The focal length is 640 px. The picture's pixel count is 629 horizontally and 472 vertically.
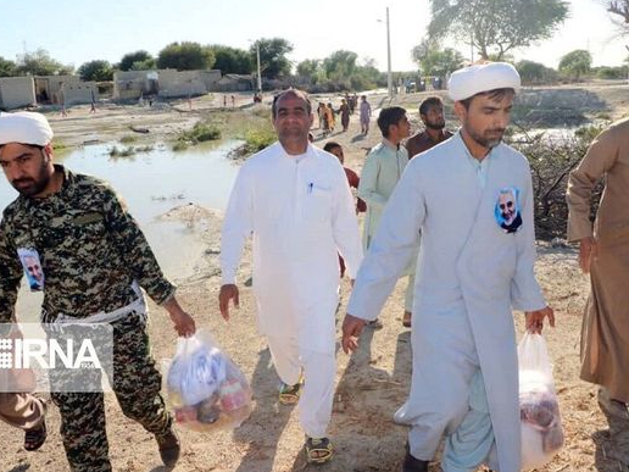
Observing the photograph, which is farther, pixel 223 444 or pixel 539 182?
pixel 539 182

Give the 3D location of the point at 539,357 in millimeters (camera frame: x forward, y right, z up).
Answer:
(3005, 1058, -574)

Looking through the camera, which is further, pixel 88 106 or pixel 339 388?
pixel 88 106

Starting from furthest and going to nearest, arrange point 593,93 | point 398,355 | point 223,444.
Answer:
point 593,93 > point 398,355 > point 223,444

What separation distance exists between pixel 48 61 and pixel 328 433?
83155mm

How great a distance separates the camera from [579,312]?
17.2 ft

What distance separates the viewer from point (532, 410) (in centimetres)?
287

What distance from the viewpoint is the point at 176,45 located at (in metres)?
75.7

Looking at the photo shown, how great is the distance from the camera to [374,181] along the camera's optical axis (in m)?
4.98

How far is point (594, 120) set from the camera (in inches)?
921

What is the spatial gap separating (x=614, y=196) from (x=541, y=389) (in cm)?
130

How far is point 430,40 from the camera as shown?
188ft

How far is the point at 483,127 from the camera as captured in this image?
103 inches

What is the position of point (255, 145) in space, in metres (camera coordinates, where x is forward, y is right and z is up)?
(22.42, -2.06, 3.15)

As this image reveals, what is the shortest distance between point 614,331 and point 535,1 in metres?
53.8

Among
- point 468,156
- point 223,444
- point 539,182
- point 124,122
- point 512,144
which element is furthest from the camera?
point 124,122

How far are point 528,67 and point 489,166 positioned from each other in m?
55.8

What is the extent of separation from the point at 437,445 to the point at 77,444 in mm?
1585

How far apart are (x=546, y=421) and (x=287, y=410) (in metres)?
1.67

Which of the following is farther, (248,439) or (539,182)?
(539,182)

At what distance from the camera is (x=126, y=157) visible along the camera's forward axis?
24.4 meters

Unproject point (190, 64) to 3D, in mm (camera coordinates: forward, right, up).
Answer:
(74030, -14214, 19755)

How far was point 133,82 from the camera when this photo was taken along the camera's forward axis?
6121 centimetres
